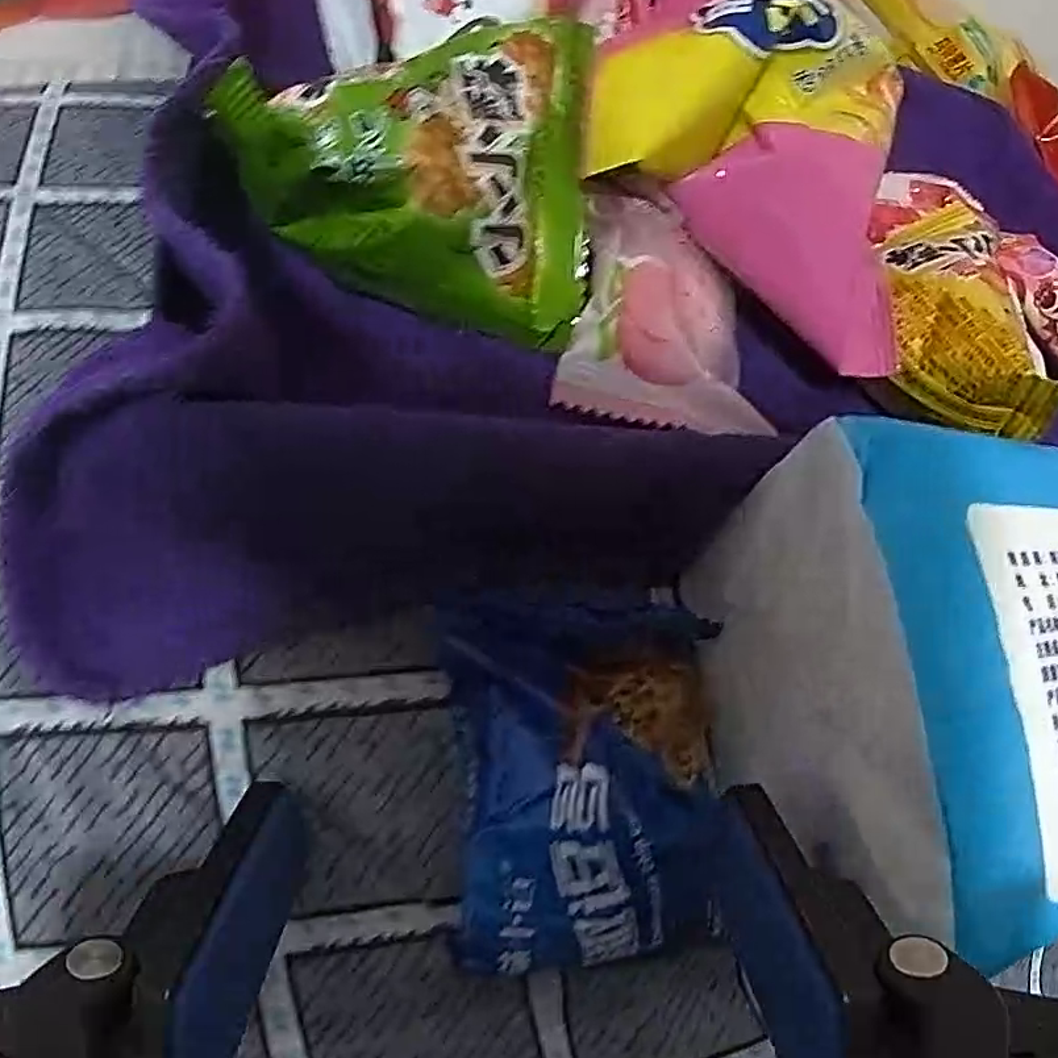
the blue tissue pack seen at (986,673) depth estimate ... 101mm.
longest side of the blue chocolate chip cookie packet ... 60mm.
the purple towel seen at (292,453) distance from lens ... 105mm.
